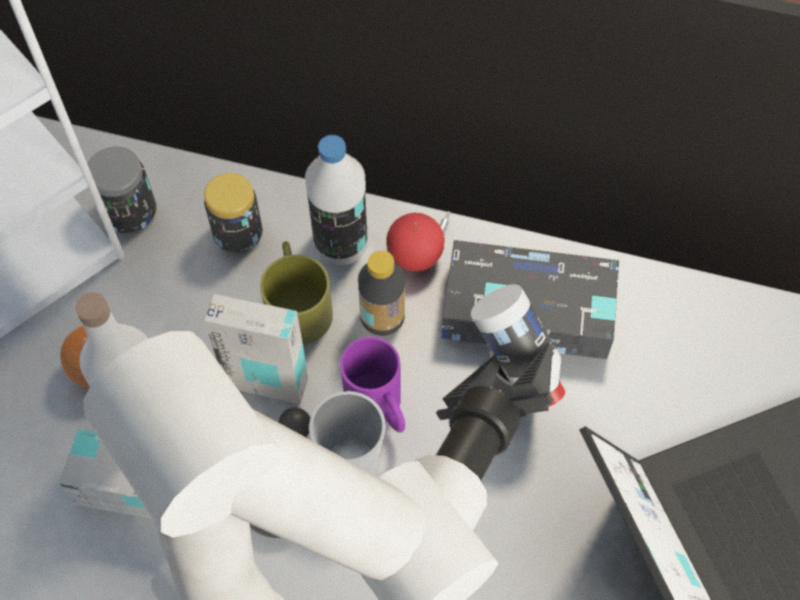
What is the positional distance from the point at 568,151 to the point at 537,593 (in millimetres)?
779

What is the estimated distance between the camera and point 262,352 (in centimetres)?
132.6

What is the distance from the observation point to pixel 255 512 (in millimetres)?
830

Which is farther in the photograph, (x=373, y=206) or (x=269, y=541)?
(x=373, y=206)

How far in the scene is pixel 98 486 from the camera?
4.297ft

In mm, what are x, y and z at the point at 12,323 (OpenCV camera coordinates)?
(-474, 29, 1474)

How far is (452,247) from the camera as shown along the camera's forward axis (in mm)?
1472

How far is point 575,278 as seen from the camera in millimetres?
1450

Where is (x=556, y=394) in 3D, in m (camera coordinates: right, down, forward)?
(0.149, 0.090, 1.146)

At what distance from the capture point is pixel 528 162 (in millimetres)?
1918

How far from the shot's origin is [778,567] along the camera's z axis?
1.326 meters

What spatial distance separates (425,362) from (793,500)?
45.2cm

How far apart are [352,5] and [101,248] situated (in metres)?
0.505

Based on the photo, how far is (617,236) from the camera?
2.032 meters

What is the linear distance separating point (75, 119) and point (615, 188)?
0.982 meters

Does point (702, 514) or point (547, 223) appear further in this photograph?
point (547, 223)

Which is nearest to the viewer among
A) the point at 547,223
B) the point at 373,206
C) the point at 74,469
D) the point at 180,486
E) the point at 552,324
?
the point at 180,486
